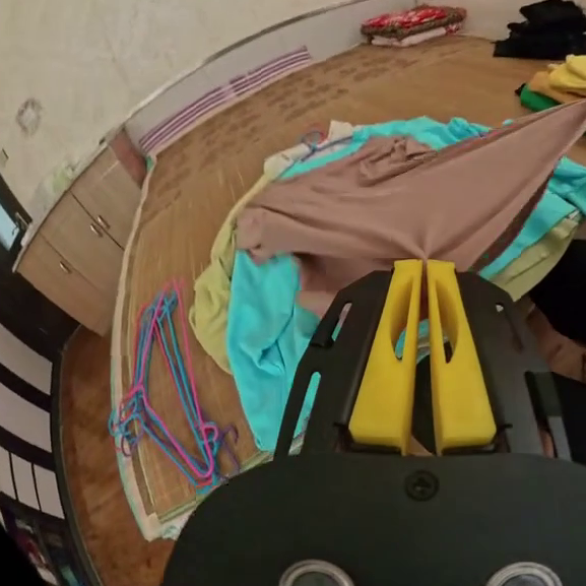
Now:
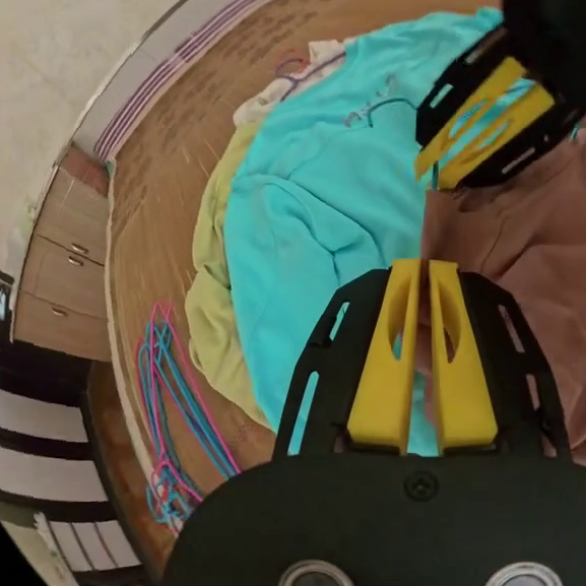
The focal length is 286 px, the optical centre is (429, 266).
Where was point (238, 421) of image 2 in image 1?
[206, 368]
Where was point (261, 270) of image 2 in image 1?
[256, 272]
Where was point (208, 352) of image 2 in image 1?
[203, 316]
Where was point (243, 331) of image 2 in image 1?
[232, 305]
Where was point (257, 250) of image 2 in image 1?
[257, 258]
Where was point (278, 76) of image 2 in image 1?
[303, 142]
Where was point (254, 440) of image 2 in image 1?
[213, 382]
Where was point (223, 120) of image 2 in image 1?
[256, 161]
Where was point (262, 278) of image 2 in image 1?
[255, 277]
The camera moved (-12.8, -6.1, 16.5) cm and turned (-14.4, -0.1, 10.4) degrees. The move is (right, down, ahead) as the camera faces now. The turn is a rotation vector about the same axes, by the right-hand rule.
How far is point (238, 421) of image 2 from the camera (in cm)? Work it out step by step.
In image 1: (206, 368)
Lens distortion: too large to triangulate
Estimated depth ~ 32.2 cm
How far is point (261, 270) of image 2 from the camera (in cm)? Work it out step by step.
In image 1: (256, 272)
Lens distortion: too large to triangulate
Estimated depth ~ 35.7 cm
